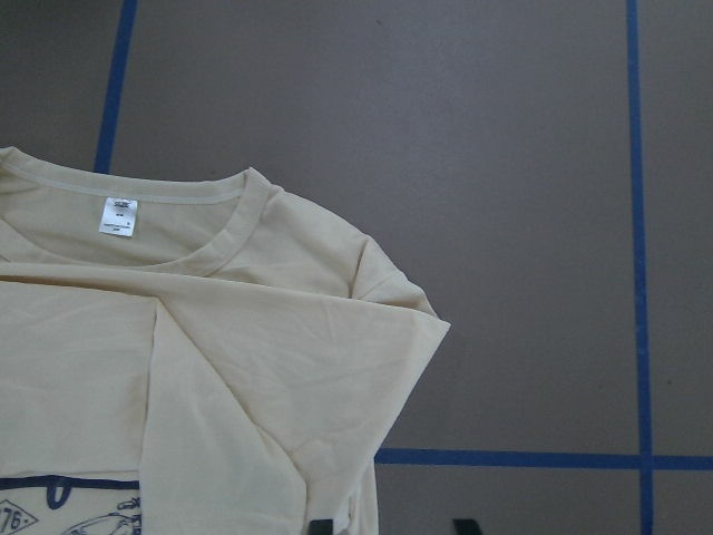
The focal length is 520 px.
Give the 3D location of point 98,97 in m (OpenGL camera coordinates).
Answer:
(-0.181, 0.121, -0.362)

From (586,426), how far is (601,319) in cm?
8.1

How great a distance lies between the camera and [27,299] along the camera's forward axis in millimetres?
317

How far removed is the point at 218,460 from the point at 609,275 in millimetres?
316

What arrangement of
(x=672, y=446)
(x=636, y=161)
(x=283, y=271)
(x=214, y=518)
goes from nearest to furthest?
(x=214, y=518) → (x=283, y=271) → (x=672, y=446) → (x=636, y=161)

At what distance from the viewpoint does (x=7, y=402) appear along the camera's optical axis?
0.986 feet

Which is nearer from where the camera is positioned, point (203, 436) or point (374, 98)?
point (203, 436)

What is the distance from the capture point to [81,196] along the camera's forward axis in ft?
1.139

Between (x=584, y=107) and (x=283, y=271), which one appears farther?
(x=584, y=107)

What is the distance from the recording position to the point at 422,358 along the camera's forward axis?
331 mm

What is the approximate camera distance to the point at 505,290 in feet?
1.272

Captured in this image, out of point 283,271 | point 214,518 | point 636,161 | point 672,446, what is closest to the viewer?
point 214,518

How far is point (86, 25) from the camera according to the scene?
0.371 meters

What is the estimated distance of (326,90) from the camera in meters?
0.394

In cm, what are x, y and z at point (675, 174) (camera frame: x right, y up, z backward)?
(26.8, 8.1, -43.5)

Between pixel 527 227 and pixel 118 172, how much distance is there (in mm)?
301

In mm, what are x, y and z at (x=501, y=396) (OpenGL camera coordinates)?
(104, -90, -371)

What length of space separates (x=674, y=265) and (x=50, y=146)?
18.72 inches

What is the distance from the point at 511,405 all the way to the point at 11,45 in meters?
0.434

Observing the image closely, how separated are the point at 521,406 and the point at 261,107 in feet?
0.947

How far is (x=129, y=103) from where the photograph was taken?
0.365 metres

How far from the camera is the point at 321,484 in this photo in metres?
0.313

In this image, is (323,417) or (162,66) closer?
(323,417)
